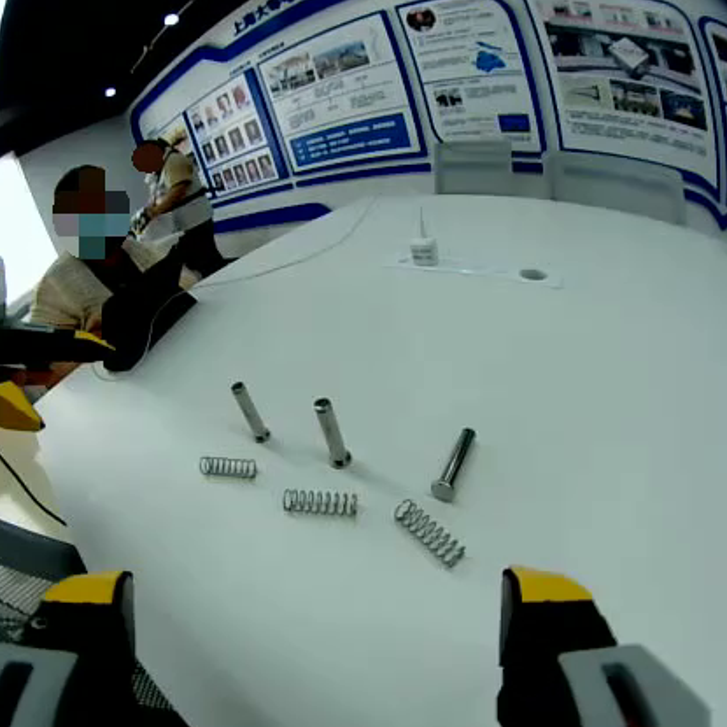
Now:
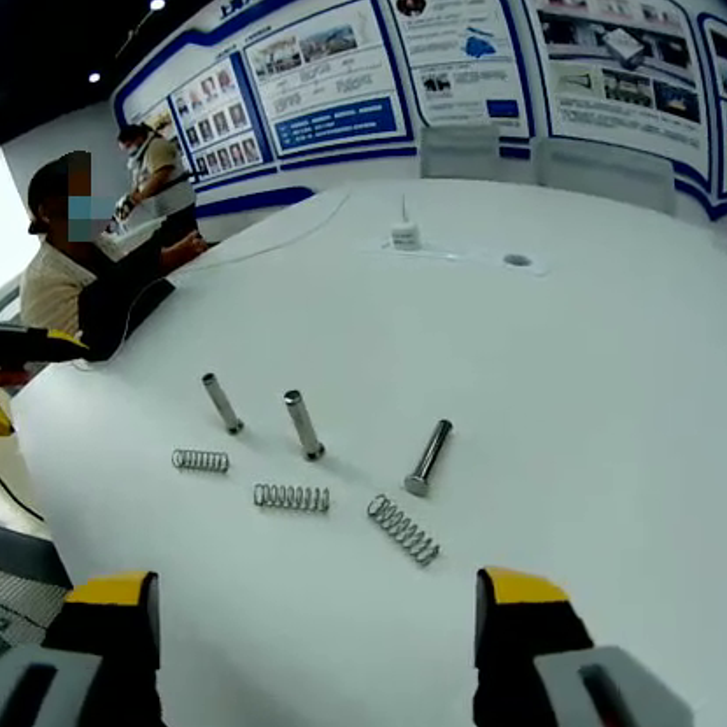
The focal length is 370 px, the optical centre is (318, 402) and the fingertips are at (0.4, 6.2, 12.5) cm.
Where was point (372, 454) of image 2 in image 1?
[397, 461]
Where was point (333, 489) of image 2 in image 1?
[361, 494]
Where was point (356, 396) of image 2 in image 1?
[381, 406]
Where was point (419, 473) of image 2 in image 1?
[445, 479]
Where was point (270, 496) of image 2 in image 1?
[299, 501]
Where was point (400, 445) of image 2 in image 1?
[424, 452]
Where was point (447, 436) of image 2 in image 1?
[471, 443]
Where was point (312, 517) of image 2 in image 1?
[340, 522]
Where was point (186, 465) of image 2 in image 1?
[213, 471]
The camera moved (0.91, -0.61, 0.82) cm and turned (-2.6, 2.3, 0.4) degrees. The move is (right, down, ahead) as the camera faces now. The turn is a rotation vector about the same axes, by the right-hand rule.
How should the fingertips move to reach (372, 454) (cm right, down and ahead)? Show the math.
Match in image 1: (397, 461)
Lens distortion: too large to triangulate
Depth by eye ≈ 25.9 cm
Right of the camera = (x - centre x) · depth / focal length = (372 - 318) · 25.9 / 370 = 3.8 cm
Down from the camera = (y - centre y) · depth / focal length = (454 - 402) · 25.9 / 370 = 3.6 cm
Offset = (right, down, depth) - fingertips = (3.8, 3.6, 25.9) - (0.4, 6.2, 12.5) = (3.4, -2.6, 13.4) cm
Would closing now pinch that exact spot? no
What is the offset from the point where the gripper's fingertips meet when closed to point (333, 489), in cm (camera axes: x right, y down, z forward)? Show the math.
Match in image 1: (361, 494)
Lens distortion: small
With the camera's turn undone = (361, 494) rotated by (2.6, -2.3, -0.4) degrees = (346, 476)
Shift in x = 346 - 333 = 13 px
Pixels from centre = 346 - 318 = 28 px
Depth = (focal length · move right - pixels from centre · move ahead) / shift = (370 · 0.91 - 28 · 0.82) / 13 = (336.7 - 22.96) / 13 = 313.74 / 13 = 24.1 cm
Right of the camera = (x - centre x) · depth / focal length = (333 - 318) · 24.1 / 370 = 1.0 cm
Down from the camera = (y - centre y) · depth / focal length = (489 - 402) · 24.1 / 370 = 5.7 cm
Offset = (right, down, depth) - fingertips = (1.0, 5.7, 24.1) - (0.4, 6.2, 12.5) = (0.6, -0.5, 11.6) cm
Would closing now pinch that exact spot? no
